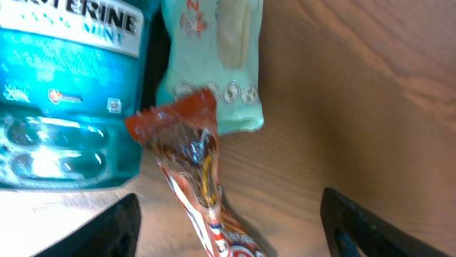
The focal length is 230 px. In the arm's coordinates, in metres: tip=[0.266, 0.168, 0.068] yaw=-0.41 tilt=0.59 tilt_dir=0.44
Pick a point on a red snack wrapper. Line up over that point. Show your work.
Red snack wrapper: at (189, 164)
Spot straight below the gripper: (200, 190)
Offset right in the image ≈ -0.007 m
Offset up in the image ≈ 0.016 m
Image right, in the arm's axes = (cos(yaw), sin(yaw)) = (cos(-0.41), sin(-0.41)) = (0.917, -0.399)
Image up, in the arm's axes = (-sin(yaw), cos(yaw)) = (0.399, 0.917)
Move = offset right · image right + offset up · image up = -0.007 · (0.917, -0.399) + 0.016 · (0.399, 0.917) = (0.000, 0.017) m
New position = tip + move = (0.266, 0.168) + (0.000, 0.017) = (0.266, 0.185) m
Distance to move = √(0.000² + 0.017²) = 0.017 m
Lined up before the move (within 0.02 m)? 0.017 < 0.02, so yes
